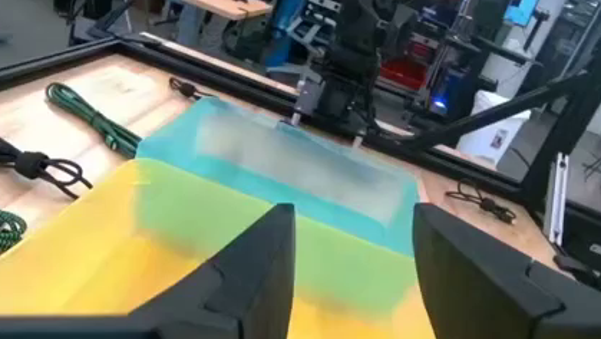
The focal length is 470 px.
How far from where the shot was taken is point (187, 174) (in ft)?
1.166

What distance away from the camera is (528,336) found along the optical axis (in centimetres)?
6.1

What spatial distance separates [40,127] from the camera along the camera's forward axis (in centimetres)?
47.6

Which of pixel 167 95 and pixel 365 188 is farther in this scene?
pixel 167 95

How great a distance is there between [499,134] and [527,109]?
3168mm

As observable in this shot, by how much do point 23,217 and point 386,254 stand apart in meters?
0.276

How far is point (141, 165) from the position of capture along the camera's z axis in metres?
0.352

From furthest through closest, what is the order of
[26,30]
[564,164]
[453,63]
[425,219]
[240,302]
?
[453,63]
[26,30]
[564,164]
[425,219]
[240,302]

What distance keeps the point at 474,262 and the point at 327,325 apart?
30.7 cm

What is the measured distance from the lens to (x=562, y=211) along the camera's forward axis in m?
0.706

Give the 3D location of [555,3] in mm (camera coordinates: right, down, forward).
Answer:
(2543, -1648, 4441)

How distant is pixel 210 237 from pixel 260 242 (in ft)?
0.964

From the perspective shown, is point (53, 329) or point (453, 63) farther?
point (453, 63)

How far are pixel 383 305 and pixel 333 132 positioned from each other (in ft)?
1.380

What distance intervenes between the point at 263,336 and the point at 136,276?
29.8 cm

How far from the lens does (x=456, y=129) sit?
2.433ft

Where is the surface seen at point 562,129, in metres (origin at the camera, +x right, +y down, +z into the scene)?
(0.422, -0.063, 0.726)

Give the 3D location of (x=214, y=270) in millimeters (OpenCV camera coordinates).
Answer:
(-13, 15, 73)

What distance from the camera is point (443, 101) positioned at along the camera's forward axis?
3949mm

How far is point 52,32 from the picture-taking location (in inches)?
132.74

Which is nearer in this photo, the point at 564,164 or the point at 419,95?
the point at 564,164

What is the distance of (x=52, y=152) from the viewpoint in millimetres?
444

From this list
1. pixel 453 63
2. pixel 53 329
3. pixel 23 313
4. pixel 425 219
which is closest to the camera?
pixel 53 329
